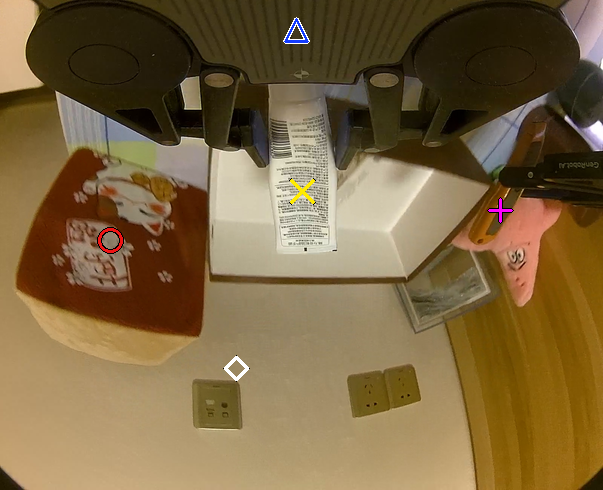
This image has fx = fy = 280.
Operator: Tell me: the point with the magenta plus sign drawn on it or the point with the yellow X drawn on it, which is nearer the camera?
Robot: The point with the yellow X drawn on it.
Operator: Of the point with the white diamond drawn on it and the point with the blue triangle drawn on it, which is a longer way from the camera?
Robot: The point with the white diamond drawn on it.
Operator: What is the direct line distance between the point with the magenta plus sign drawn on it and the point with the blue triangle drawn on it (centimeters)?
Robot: 25.5 cm.
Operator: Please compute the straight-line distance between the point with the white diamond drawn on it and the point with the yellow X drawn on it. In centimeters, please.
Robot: 42.6 cm.
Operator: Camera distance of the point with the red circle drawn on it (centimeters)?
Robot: 26.8 cm.
